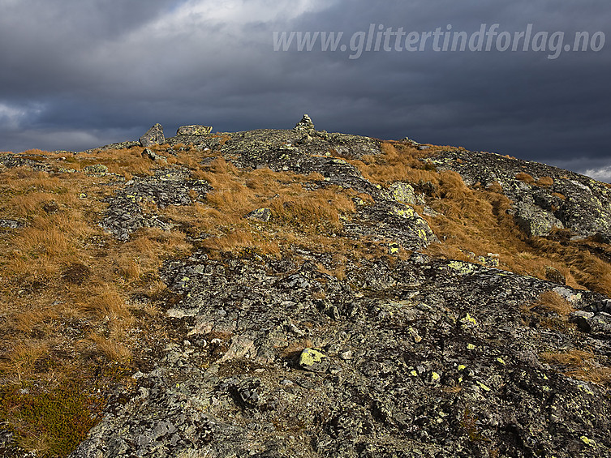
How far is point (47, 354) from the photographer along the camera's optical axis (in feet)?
24.4

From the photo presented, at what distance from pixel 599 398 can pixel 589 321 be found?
3.58 meters

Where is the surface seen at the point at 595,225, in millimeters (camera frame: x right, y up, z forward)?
(22214, 253, 25462)

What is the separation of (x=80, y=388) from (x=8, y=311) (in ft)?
13.5

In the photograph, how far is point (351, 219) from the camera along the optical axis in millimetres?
19388

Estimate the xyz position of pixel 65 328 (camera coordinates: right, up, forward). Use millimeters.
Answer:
(-6589, -2733, 8463)

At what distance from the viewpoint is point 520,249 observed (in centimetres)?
2399

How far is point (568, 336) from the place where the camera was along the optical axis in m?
10.4

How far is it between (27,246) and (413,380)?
46.4ft

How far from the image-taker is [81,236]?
44.2 feet

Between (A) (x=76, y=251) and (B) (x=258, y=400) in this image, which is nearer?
(B) (x=258, y=400)

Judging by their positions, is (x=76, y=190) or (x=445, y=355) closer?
(x=445, y=355)

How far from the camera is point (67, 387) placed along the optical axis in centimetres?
676

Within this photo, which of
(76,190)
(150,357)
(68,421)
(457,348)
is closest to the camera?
(68,421)

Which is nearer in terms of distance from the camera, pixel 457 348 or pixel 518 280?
pixel 457 348

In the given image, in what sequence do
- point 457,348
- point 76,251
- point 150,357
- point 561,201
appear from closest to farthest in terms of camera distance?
1. point 150,357
2. point 457,348
3. point 76,251
4. point 561,201

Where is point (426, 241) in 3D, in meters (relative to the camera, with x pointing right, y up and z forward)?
(6.85, -0.74, 18.49)

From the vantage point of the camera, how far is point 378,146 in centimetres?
4160

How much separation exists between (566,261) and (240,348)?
23245 mm

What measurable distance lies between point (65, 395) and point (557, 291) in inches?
627

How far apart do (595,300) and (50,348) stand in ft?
56.6

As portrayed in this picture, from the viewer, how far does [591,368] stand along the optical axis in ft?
29.5

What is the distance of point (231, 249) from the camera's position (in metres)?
13.9
